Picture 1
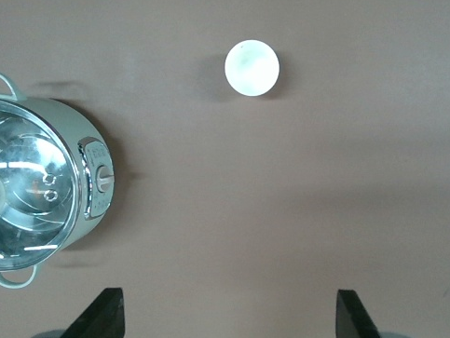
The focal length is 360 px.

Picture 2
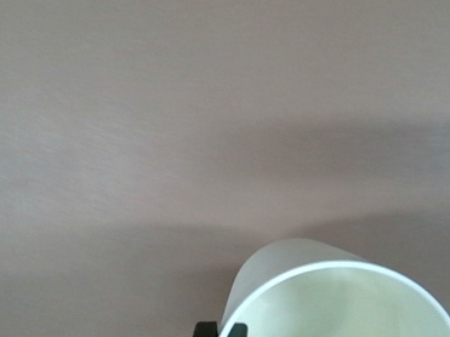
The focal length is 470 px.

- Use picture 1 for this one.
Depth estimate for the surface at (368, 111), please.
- The distance between the lens and the surface at (368, 111) is 58.6 cm.
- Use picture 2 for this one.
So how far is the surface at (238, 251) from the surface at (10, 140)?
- The distance separating the surface at (238, 251) and the surface at (10, 140) is roughly 13.4 cm.
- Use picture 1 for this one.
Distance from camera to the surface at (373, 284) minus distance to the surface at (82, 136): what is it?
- The surface at (373, 284) is farther from the camera than the surface at (82, 136) by 8.7 cm.
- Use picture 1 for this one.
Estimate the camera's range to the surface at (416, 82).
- Relative to the camera, the surface at (416, 82) sits at a depth of 57.2 cm.
